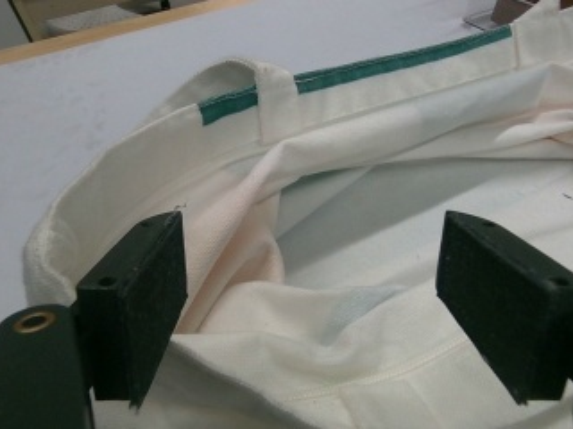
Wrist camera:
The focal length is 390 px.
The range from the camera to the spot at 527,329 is 70 millimetres.
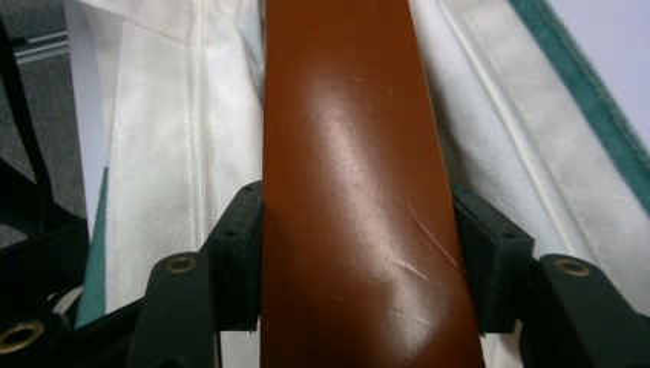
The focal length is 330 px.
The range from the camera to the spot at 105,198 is 127 millimetres.
